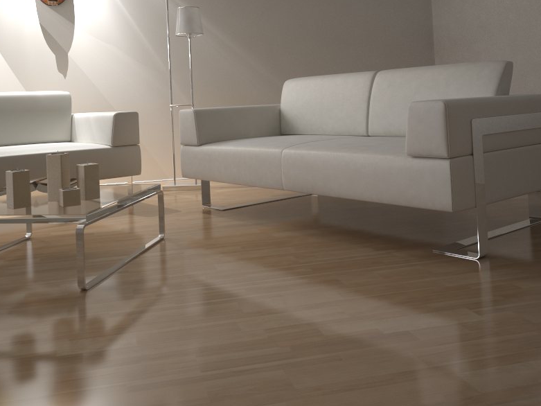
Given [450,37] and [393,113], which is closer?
[393,113]

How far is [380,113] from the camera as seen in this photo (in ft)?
10.2

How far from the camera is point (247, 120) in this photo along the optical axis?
3.54m

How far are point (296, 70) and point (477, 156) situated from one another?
9.96ft

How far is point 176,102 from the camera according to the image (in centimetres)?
485

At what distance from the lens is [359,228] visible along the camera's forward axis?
2.87 meters

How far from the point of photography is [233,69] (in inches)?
194

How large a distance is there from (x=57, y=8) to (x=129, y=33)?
0.59 metres

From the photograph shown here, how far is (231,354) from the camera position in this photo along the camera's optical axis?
1.55 meters

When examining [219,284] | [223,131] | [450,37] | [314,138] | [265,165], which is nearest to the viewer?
[219,284]

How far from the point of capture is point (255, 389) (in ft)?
4.52

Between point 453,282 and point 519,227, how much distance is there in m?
0.87

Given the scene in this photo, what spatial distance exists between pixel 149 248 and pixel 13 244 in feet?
2.22

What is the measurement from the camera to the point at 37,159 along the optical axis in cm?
330

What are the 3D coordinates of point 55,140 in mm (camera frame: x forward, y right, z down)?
(3957, -1418, -401)

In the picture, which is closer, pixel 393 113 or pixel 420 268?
pixel 420 268

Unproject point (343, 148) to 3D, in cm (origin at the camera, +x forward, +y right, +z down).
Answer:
(258, 31, -23)

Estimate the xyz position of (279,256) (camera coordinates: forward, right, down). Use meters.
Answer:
(2.44, 0.03, 0.20)

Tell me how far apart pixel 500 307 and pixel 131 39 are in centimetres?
371

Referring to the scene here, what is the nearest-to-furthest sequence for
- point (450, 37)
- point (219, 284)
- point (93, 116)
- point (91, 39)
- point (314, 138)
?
point (219, 284), point (314, 138), point (93, 116), point (91, 39), point (450, 37)

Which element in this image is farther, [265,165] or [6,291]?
[265,165]

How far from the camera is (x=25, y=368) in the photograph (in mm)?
1512

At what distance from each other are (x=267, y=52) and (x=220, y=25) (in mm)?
457
